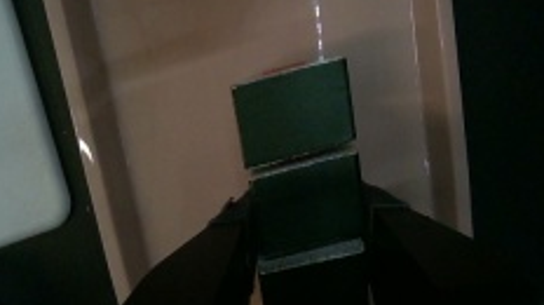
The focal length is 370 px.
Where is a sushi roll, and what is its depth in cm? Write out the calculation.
Position in the image: (303, 120)
Endpoints: (239, 126), (351, 102)
Size in pixels = sqrt((351 - 239)^2 + (126 - 102)^2) = 115 px
True size ≈ 3.5 cm
Depth = focal length * true size / size in pixels = 370 * 3.5 / 115 = 11.3 cm
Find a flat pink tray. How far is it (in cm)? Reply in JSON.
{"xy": [151, 3], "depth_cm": 14.7}
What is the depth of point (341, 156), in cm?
11.2
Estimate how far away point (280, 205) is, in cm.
11.4
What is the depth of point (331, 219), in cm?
11.4
